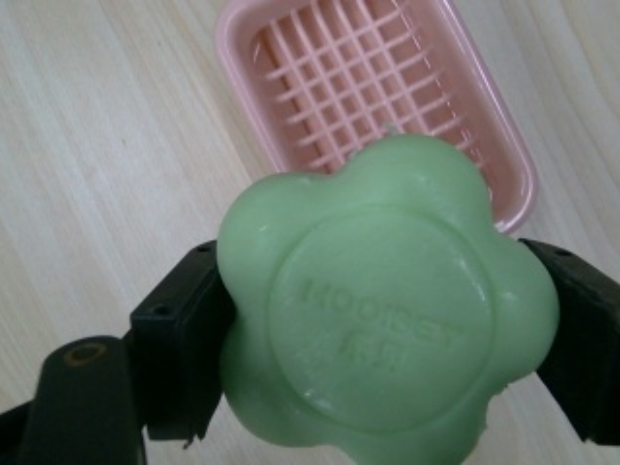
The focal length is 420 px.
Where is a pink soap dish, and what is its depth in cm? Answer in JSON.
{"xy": [351, 70], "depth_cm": 16.8}
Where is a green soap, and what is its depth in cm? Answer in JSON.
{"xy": [396, 303], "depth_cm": 6.2}
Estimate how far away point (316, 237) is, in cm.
6.4
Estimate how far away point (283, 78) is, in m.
0.165
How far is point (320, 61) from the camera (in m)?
0.167
